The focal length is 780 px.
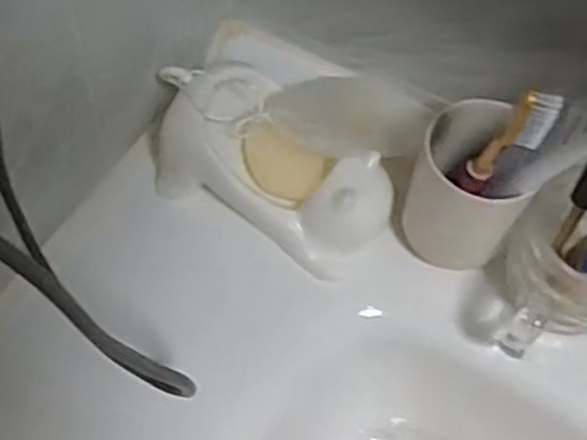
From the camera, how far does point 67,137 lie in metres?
0.462

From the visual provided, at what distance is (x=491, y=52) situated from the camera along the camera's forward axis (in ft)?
1.614

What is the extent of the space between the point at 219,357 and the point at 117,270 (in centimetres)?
8.7

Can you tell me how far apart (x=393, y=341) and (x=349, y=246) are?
6.9 cm

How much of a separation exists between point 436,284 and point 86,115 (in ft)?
0.817

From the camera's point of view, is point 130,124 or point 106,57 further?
point 130,124

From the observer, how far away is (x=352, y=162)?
0.486 metres

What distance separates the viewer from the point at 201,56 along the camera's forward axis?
22.39 inches

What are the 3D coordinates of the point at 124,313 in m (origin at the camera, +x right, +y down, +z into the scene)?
(-0.107, 0.059, 0.488)

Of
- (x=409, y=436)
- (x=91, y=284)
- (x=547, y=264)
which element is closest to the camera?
(x=547, y=264)

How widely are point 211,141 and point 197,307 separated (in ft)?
0.353

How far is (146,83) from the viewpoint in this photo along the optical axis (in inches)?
20.56

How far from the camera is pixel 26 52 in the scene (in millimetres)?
385

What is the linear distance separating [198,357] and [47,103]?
0.593 feet

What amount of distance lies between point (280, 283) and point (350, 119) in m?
0.114

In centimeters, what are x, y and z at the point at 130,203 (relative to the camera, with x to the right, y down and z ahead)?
(-11.0, -1.1, 52.3)

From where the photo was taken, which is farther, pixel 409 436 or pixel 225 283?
pixel 409 436

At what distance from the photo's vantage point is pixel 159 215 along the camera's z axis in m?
0.523

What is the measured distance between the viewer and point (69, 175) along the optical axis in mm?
486

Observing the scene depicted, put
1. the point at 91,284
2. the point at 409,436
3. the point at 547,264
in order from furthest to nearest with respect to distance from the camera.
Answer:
the point at 409,436
the point at 91,284
the point at 547,264

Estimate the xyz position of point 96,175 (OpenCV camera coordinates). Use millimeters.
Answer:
(-132, -30, 516)

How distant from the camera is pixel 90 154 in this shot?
1.631 feet
